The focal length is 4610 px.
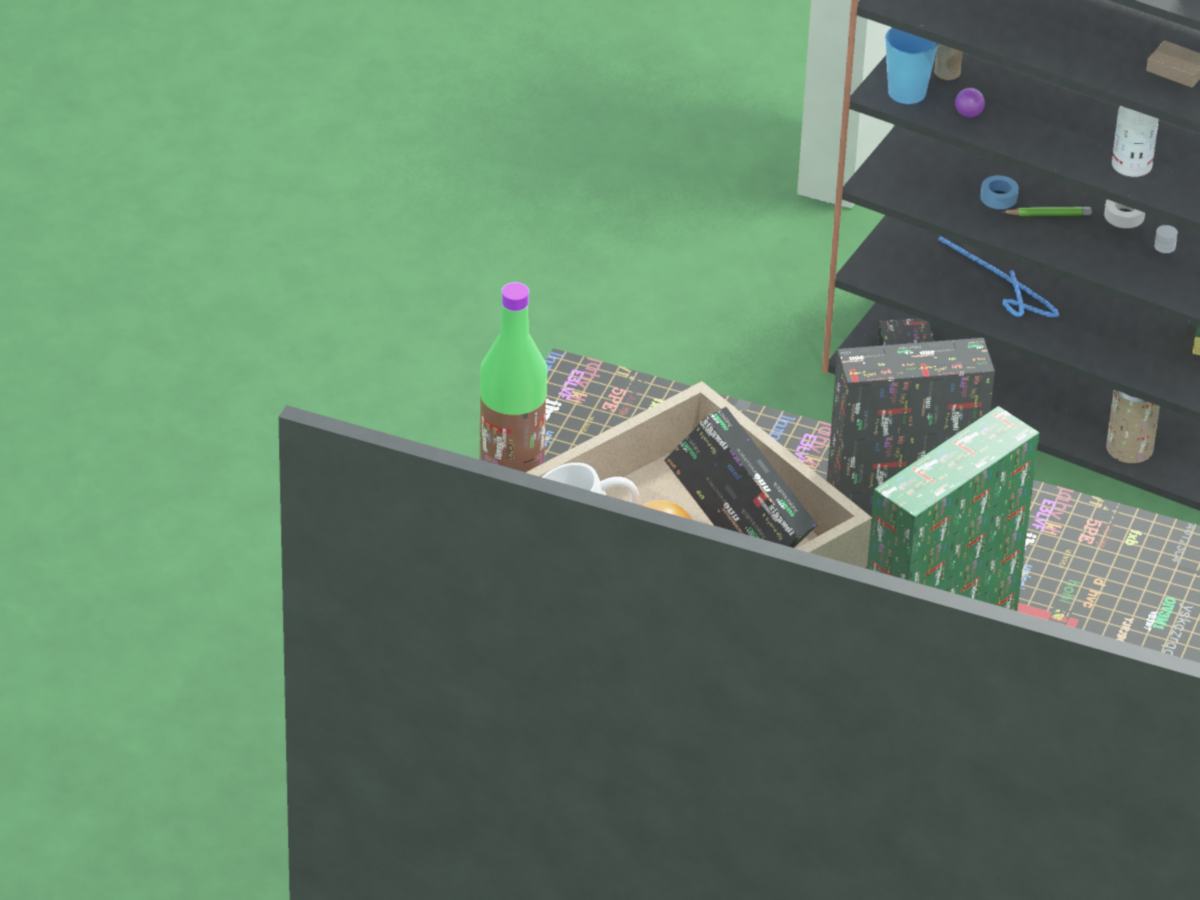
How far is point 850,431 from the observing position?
17.262 feet

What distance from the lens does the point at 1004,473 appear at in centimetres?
505.1

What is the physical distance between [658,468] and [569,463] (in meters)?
0.182

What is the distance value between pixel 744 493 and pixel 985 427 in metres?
0.318

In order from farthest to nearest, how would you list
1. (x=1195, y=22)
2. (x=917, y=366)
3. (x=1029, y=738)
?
(x=1195, y=22) → (x=917, y=366) → (x=1029, y=738)

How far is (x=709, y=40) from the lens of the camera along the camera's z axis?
7.232 m

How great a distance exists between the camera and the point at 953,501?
4998 mm

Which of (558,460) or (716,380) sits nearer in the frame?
(558,460)

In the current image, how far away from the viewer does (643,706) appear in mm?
4788

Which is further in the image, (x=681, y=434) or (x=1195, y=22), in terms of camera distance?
(x=1195, y=22)

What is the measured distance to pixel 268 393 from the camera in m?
6.568

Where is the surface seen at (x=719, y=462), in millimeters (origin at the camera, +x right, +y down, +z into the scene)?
(136, 14, 5242)

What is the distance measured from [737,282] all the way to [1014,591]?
5.408ft

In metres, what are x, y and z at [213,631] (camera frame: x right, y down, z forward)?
(-0.519, 0.244, 6.199)

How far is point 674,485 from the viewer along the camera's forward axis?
5.397m

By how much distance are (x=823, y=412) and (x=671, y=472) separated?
46.62 inches

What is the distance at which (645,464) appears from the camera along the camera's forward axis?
5.420 meters
